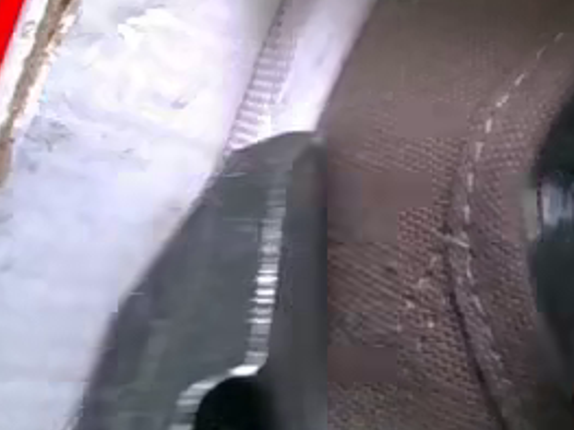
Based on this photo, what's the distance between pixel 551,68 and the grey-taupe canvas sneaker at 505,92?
0.5 centimetres
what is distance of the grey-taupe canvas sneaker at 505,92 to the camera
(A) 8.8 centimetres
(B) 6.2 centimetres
(A)
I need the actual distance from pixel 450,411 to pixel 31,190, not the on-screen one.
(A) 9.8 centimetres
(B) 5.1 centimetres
(B)
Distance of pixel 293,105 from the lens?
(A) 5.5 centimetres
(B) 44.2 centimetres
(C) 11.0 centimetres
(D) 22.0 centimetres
(C)
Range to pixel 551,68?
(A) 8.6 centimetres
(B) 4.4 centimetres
(A)
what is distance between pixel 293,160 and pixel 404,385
2.6 centimetres
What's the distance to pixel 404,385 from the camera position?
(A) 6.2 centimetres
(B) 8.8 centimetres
(B)
